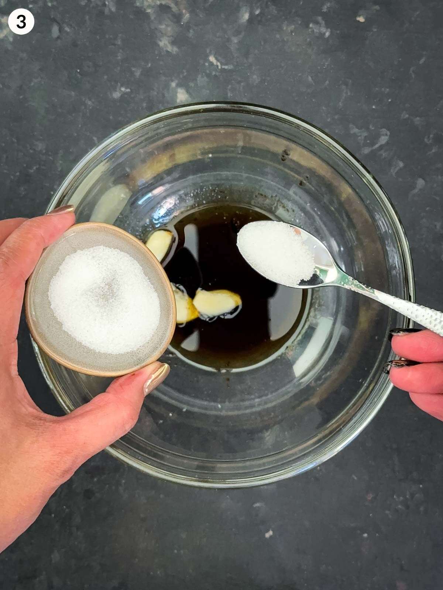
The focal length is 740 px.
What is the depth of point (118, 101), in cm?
46.2
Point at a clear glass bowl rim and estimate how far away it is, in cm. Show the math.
Pixel: (403, 251)
Opposite edges: (232, 104), (273, 481)
Size in the image = √((273 - 232)² + (481 - 104)²) = 379 px
Actual size ≈ 21.4 cm
Depth = focal length · actual size / size in the image = 740 · 21.4 / 379 = 41.8 cm
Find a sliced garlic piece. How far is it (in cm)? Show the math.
Pixel: (215, 302)
Opposite edges: (193, 304), (241, 300)
Size in the image = √((241 - 193)² + (304 - 300)²) = 48 px
Actual size ≈ 3.0 cm
Depth = focal length · actual size / size in the image = 740 · 3.0 / 48 = 46.2 cm
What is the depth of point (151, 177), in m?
0.456
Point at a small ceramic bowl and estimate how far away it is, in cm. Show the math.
Pixel: (67, 342)
Opposite edges: (71, 228), (118, 375)
Size in the image = √((118 - 71)² + (375 - 228)²) = 154 px
Actual size ≈ 8.5 cm
Depth = focal length · actual size / size in the image = 740 · 8.5 / 154 = 40.8 cm
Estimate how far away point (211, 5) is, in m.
0.461
